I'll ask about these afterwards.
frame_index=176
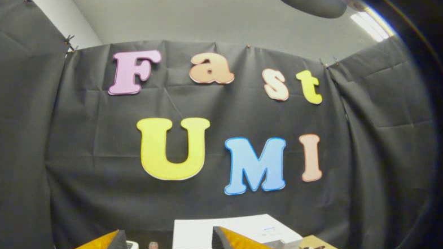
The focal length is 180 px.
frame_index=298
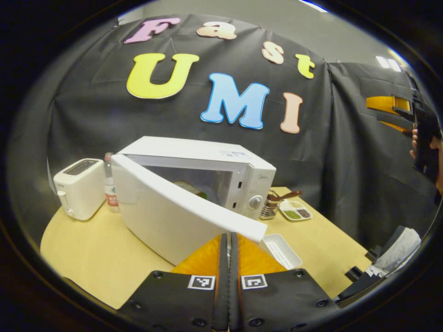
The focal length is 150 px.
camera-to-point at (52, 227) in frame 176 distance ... 457 millimetres.
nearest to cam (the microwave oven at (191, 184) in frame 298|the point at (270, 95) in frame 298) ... The microwave oven at (191, 184) in frame 298.
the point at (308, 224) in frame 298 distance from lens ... 534 millimetres.
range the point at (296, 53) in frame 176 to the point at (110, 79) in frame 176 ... 2411 millimetres.
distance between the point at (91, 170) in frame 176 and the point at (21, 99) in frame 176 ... 527 millimetres.
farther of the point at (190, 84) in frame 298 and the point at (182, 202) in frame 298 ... The point at (190, 84) in frame 298.
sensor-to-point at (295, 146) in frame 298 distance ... 902 millimetres.
